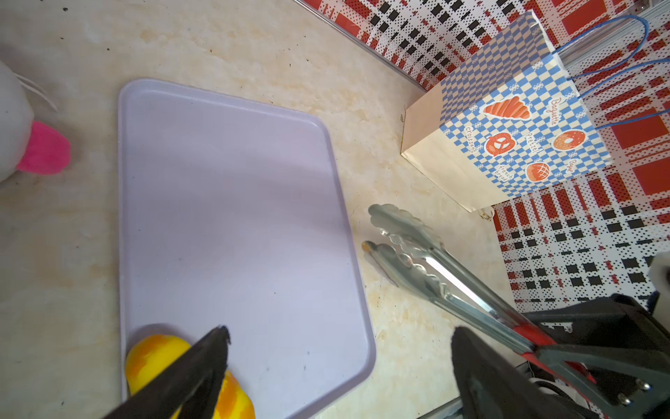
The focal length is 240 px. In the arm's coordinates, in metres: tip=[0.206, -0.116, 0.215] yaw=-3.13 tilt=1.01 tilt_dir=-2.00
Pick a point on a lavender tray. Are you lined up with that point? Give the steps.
Lavender tray: pixel (235, 218)
Where the gripper would land if it went straight down: (226, 326)
Gap right in the image ≈ -0.009 m (measured parallel to the ground, though from here the point appears right of the landing spot)
Gap up in the image ≈ 0.112 m
Image right, in the arm's axes = (cos(yaw), sin(yaw)) = (cos(-3.13), sin(-3.13)) = (-1.000, -0.012)
Image up, in the arm's axes = (-sin(yaw), cos(yaw)) = (0.012, -1.000)
Move = gap right × image right + gap up × image up = -0.009 × (-1.000, -0.012) + 0.112 × (0.012, -1.000) = (0.010, -0.112) m
Goal = tip + move = (0.206, -0.116) + (0.010, -0.112) = (0.216, -0.228) m
Length of the move = √(0.010² + (-0.112)²) = 0.112 m
Lined up (within 0.02 m)? 0.112 ≥ 0.02, so no
